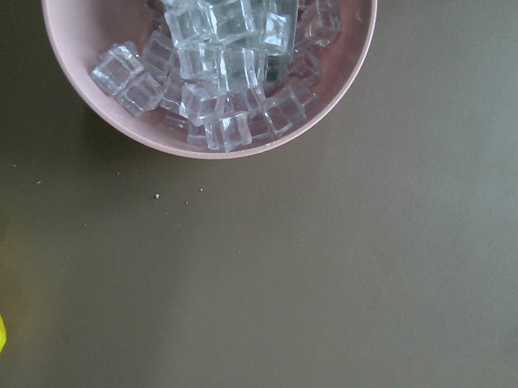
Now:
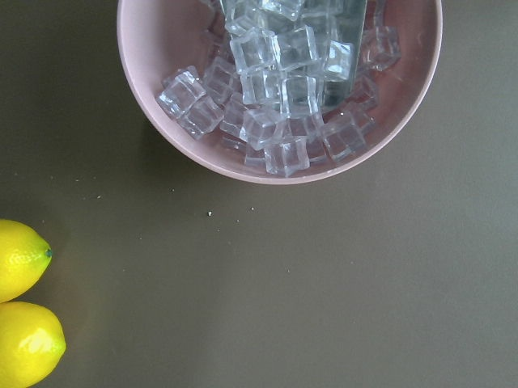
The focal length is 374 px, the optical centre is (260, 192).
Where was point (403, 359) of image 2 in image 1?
[354, 332]
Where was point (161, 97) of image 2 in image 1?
[95, 73]
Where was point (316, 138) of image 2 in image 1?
[259, 114]
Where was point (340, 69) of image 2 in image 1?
[279, 42]
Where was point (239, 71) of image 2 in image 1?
[175, 44]
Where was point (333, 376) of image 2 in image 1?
[287, 353]
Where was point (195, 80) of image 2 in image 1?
[133, 56]
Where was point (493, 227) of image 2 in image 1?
[437, 201]
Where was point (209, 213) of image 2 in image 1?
[156, 196]
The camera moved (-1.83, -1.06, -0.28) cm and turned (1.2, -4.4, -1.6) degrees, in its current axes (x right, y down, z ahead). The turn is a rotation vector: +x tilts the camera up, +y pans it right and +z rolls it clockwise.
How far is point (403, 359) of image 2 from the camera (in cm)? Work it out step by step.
Same point in image 1: (354, 332)
Lens distortion: small
Corrected for the turn = (354, 332) rotated by (-1.2, 4.4, 1.6) degrees = (382, 347)
Shift in x = 382 - 403 = -21 px
Pixels from centre = 382 - 260 = 122 px
Depth = (focal length * move right - pixels from centre * move ahead) / shift = (374 * (-1.83) - 122 * (-0.28)) / (-21) = (-684.42 - (-34.16)) / (-21) = -650.26 / (-21) = 31.0 cm
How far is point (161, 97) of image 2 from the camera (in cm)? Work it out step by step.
Same point in image 1: (95, 73)
Lens distortion: small
Corrected for the turn = (95, 73) rotated by (-1.2, 4.4, 1.6) degrees = (132, 81)
Shift in x = 132 - 161 = -29 px
Pixels from centre = 132 - 260 = -128 px
Depth = (focal length * move right - pixels from centre * move ahead) / shift = (374 * (-1.83) - (-128) * (-0.28)) / (-29) = (-684.42 - 35.84) / (-29) = -720.26 / (-29) = 24.8 cm
